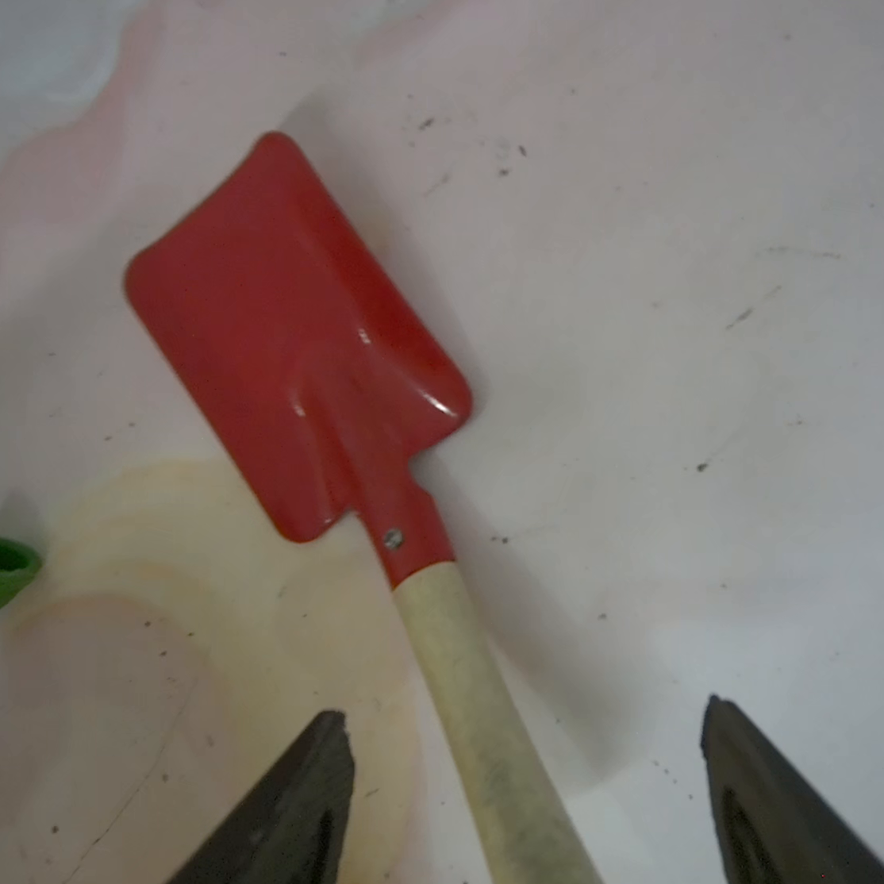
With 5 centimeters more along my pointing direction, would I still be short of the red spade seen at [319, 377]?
Yep.
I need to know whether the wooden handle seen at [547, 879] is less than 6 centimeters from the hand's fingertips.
Yep.
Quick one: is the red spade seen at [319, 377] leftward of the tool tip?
Yep.
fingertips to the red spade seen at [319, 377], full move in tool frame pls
5.7 centimeters to the left / 3.5 centimeters up / 7.5 centimeters forward.
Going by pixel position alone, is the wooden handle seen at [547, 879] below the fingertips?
Yep.
